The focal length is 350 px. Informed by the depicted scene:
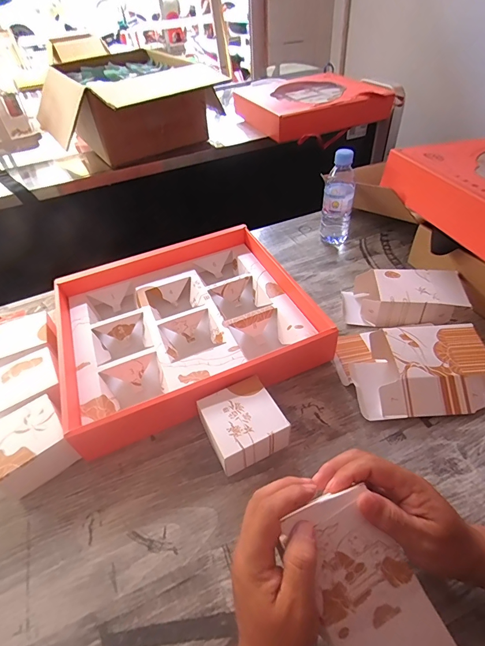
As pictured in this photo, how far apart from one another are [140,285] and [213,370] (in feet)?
0.882

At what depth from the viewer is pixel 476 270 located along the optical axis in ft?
1.844

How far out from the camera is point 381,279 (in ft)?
1.921

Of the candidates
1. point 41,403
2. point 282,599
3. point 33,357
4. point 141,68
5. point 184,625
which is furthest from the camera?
point 141,68

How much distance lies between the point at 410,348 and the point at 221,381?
0.881 ft

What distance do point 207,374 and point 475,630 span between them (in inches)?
14.66

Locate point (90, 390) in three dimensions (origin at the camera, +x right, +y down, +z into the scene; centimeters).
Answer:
(-21.1, 9.4, 48.7)

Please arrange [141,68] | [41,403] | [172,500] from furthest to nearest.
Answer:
[141,68] > [41,403] > [172,500]

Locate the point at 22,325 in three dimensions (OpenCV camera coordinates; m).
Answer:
(-0.357, 0.003, 0.571)

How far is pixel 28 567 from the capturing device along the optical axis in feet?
1.233

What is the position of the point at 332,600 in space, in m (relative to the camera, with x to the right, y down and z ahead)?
(0.071, 0.220, 0.278)

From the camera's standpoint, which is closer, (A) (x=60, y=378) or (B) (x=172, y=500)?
(B) (x=172, y=500)

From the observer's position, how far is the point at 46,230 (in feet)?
3.664

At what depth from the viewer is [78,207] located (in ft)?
3.596

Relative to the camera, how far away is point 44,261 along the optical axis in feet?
3.814

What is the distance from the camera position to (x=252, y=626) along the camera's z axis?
25.2cm

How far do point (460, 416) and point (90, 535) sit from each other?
18.51 inches

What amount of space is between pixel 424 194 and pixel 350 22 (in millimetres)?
1729

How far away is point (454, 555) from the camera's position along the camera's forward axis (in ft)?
0.924

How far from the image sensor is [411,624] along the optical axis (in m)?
0.280

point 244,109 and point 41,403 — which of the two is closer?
point 41,403

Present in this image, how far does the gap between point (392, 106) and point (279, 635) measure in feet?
3.991

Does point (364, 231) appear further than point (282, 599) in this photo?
Yes
